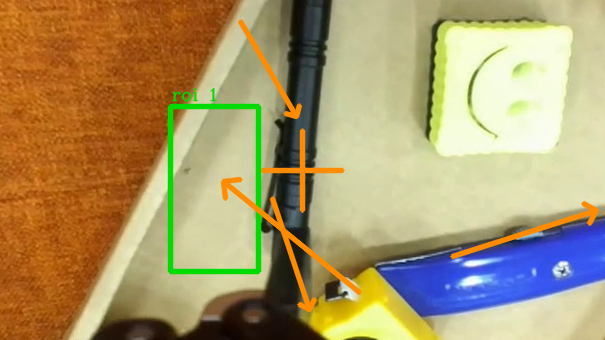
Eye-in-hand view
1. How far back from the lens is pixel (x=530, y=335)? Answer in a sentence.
Its depth is about 30.9 cm.
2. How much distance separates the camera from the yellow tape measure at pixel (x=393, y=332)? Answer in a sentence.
It's 27.1 cm away.
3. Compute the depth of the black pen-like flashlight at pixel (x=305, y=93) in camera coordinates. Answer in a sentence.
It's roughly 25.6 cm from the lens.
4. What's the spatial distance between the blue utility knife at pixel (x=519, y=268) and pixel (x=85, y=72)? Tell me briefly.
20.4 cm
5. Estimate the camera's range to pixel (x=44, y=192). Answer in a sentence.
It's roughly 28.9 cm from the lens.
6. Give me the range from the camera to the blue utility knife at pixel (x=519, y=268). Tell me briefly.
28.0 cm, roughly.
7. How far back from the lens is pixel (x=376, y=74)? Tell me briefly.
Estimated at 26.9 cm.
